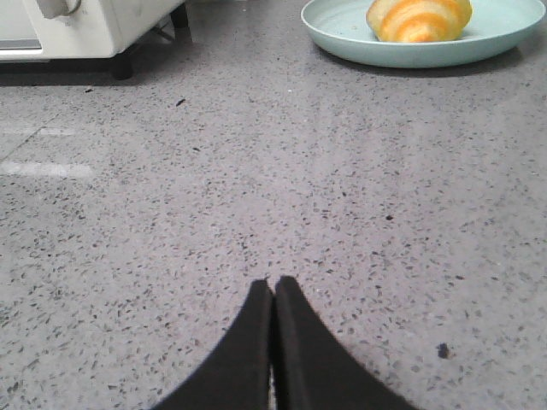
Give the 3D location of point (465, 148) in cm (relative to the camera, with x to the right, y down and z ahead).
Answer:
(10.7, -2.7, 24.0)

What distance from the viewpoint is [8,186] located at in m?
0.248

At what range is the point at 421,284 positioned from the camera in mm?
168

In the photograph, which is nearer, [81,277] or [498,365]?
[498,365]

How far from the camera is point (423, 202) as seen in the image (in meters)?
0.206

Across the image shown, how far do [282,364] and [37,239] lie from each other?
17.0 cm

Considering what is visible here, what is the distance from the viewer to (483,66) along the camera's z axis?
1.064 ft

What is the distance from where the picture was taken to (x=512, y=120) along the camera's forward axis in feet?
0.852

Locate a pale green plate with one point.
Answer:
[342, 35]

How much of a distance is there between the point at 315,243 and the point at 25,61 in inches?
11.75

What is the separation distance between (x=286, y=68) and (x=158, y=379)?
27.5 cm

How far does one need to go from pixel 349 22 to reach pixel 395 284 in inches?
13.14

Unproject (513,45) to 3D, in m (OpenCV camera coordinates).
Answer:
(0.177, -0.113, 0.316)

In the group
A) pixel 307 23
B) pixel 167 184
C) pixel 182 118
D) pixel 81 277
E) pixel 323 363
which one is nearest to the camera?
pixel 323 363

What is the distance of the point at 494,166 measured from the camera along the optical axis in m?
0.225

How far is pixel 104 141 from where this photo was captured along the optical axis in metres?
0.281

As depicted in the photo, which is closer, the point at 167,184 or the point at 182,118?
the point at 167,184

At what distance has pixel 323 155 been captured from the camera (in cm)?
24.7
